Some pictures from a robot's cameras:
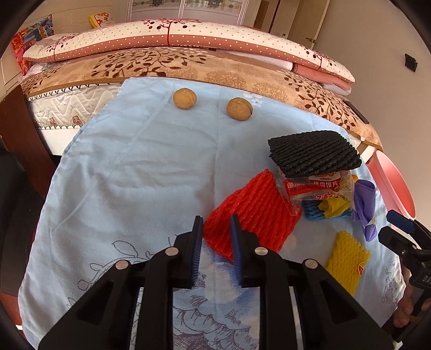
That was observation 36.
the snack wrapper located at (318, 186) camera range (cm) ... 13.3
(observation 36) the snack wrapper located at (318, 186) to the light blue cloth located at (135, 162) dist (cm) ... 18.2
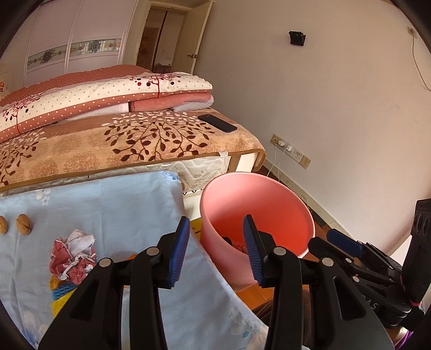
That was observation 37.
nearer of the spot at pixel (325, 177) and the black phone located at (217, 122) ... black phone located at (217, 122)
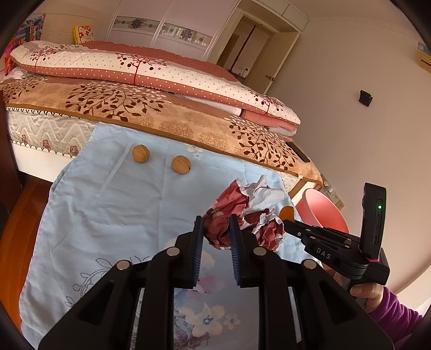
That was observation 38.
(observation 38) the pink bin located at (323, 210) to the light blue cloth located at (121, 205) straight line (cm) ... 60.7
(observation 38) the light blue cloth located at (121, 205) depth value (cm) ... 21.7
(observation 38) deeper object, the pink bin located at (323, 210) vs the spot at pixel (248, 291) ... pink bin located at (323, 210)
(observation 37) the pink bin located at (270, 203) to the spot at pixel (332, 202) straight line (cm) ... 103.6
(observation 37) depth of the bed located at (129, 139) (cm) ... 40.7
